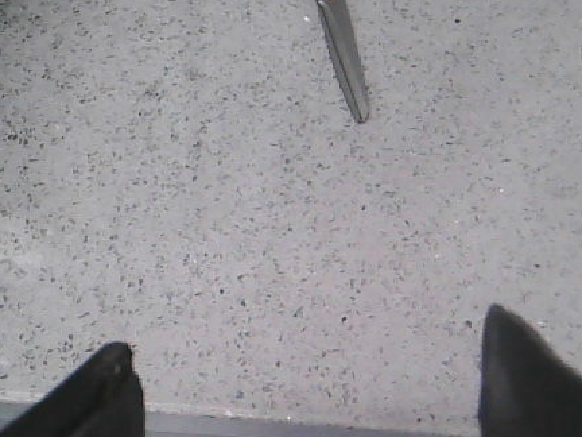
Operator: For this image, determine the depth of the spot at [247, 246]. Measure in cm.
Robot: The spot at [247, 246] sits about 28.1 cm away.
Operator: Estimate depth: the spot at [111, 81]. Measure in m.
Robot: It's about 0.312 m away.
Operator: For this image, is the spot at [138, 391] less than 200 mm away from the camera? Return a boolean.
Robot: True
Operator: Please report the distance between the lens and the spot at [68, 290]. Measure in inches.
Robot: It's roughly 10.4 in from the lens.
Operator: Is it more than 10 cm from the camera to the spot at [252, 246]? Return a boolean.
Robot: True
